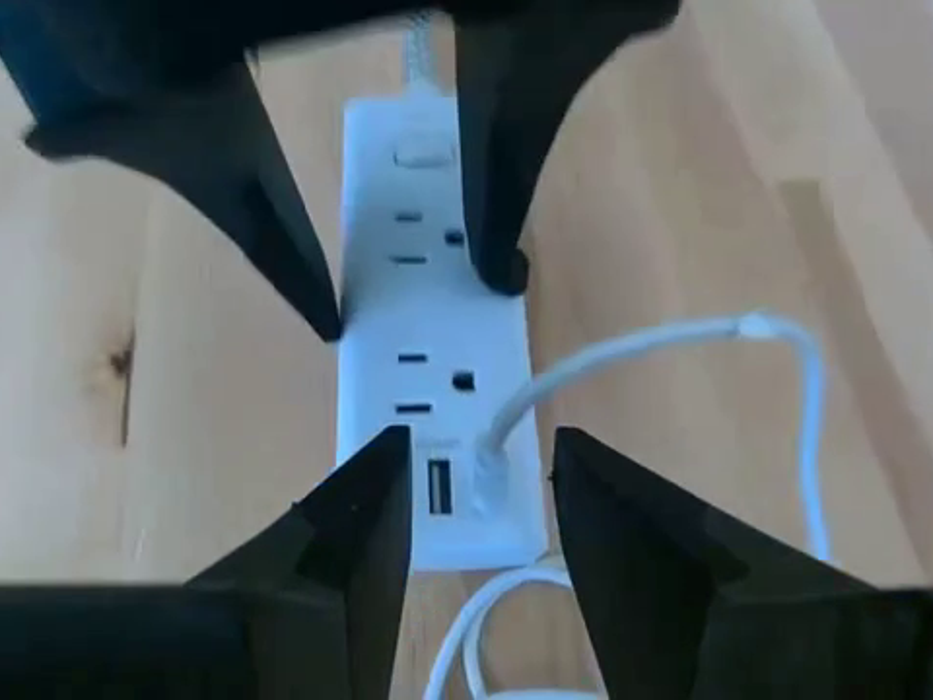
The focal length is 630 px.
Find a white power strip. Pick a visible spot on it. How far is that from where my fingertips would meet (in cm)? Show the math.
Where the fingertips would meet: at (487, 451), depth ≈ 10.9 cm
White power strip: at (436, 337), depth ≈ 16.4 cm
Forward = object depth - fingertip depth = 16.4 - 10.9 = 5.5 cm
Right of the fingertips ≈ -0.8 cm
Down from the fingertips ≈ -2.0 cm
Total distance = √(forward² + right² + down²) = √(5.5² + (-0.8)² + (-2.0)²) = 5.9 cm
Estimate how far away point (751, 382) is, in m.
0.192
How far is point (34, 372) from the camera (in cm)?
19.8
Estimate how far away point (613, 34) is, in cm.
10.9
